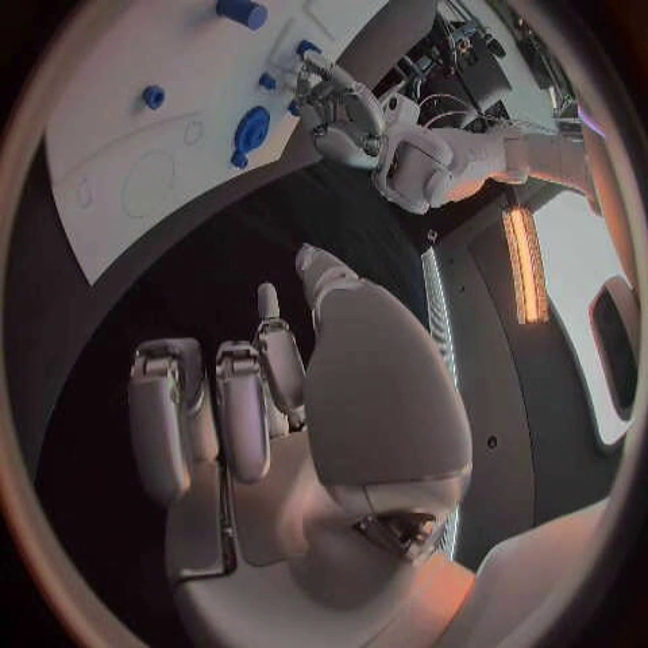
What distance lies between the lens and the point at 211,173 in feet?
0.640

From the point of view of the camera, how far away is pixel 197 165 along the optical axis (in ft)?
0.531

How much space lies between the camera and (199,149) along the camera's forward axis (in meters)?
0.145

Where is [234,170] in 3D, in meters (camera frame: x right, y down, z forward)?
(-0.136, -0.199, 0.238)

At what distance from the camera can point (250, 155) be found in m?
0.248

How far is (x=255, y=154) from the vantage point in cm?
25.8

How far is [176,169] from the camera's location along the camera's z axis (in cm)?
13.5

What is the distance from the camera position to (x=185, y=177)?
0.514 ft

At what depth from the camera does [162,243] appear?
0.202 metres

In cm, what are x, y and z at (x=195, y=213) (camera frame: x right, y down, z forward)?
(-20.1, -14.4, 23.8)

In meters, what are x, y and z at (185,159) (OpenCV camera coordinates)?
(-0.147, -0.145, 0.138)

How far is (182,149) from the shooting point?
12.4cm
